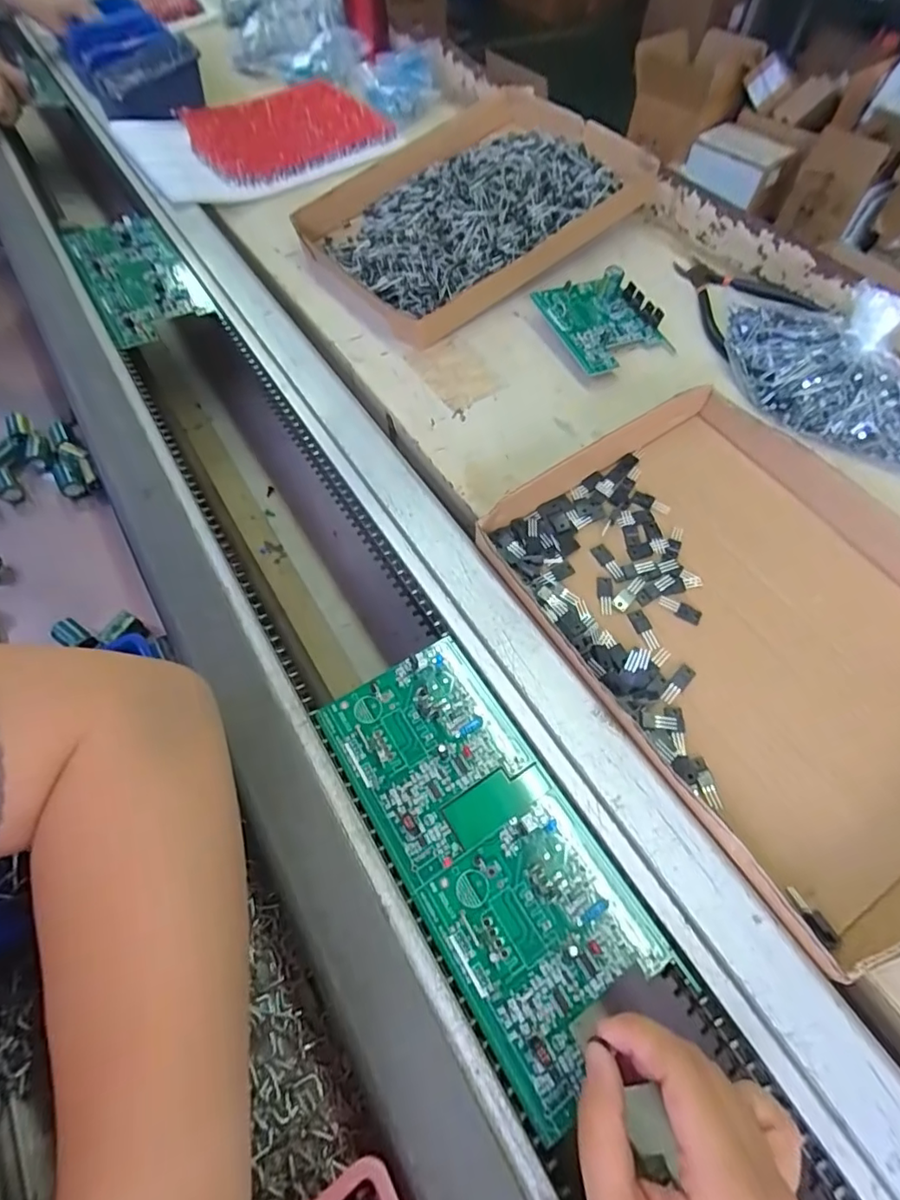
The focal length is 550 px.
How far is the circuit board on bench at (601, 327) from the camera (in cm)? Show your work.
Edges: (557, 338), (653, 303)
Actual size ≈ 9.3 cm
Size in pixels = √((653 − 557)² + (338 − 303)²) = 102 px
Distance from the camera = focal length × actual size / size in pixels = 550 × 9.3 / 102 = 50.1 cm
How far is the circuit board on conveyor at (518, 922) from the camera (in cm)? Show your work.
Edges: (340, 700), (570, 1129)
Actual size ≈ 26.1 cm
Size in pixels = √((570 − 340)² + (1129 − 700)²) = 487 px
Distance from the camera = focal length × actual size / size in pixels = 550 × 26.1 / 487 = 29.5 cm
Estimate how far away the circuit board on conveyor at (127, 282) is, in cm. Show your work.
Edges: (71, 227), (136, 348)
Actual size ≈ 14.2 cm
Size in pixels = √((136 − 71)² + (348 − 227)²) = 137 px
Distance from the camera = focal length × actual size / size in pixels = 550 × 14.2 / 137 = 57.0 cm
